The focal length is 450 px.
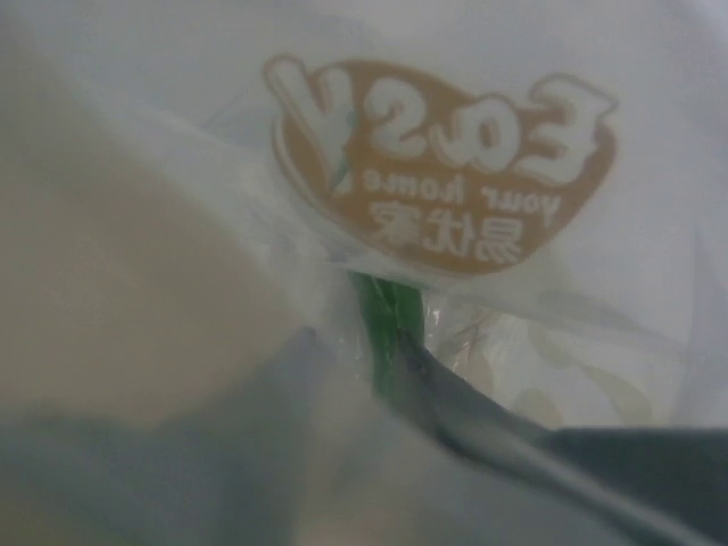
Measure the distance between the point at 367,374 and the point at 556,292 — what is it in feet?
0.317

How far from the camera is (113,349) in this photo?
0.212 meters

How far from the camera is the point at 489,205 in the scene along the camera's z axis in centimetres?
20.4

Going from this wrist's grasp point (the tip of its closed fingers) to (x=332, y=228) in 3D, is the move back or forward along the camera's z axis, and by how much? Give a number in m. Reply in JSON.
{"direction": "forward", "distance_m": 0.057}

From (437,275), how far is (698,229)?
0.126 m

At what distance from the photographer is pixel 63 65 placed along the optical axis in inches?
7.81

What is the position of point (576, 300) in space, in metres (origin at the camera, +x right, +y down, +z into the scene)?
(0.100, 0.011, 0.210)

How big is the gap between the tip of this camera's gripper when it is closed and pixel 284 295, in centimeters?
7.0

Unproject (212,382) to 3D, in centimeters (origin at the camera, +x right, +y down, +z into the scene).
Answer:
(-7.4, 5.1, 21.6)

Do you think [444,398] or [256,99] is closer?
[444,398]

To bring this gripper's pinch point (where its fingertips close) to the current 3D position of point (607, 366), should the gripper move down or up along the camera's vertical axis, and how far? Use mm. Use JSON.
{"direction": "down", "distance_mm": 23}

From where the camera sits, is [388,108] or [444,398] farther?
[388,108]

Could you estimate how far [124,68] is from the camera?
0.199 metres

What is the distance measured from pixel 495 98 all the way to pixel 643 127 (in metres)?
0.071

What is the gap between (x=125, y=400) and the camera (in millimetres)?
215

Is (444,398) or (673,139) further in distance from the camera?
(673,139)

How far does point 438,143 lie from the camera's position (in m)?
0.202

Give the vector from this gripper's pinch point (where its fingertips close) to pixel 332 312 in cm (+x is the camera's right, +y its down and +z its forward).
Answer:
(-1.1, -0.4, 5.8)

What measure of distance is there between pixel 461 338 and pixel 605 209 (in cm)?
9.0

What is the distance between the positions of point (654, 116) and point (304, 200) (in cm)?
16.6

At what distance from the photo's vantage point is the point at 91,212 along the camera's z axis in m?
0.205

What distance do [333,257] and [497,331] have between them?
3.33 inches

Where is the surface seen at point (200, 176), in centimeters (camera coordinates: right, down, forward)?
(-7.5, -4.6, 20.4)

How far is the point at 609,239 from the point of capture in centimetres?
20.8

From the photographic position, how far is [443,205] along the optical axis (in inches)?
8.01
